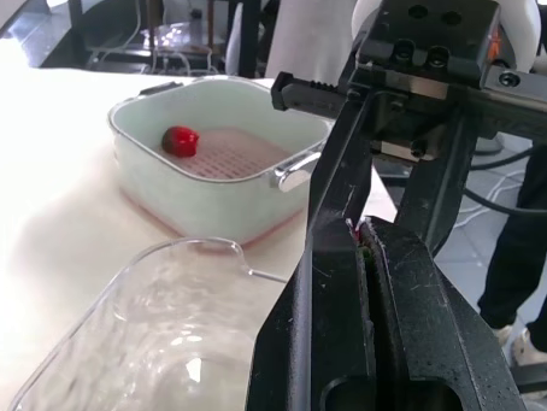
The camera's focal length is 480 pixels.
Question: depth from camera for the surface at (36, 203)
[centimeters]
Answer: around 39.8 cm

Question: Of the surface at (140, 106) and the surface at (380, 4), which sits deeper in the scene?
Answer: the surface at (140, 106)

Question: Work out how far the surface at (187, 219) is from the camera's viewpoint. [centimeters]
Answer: around 35.0 cm

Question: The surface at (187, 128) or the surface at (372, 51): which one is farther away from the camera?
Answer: the surface at (187, 128)

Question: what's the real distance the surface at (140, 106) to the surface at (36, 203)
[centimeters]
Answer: around 11.4 cm

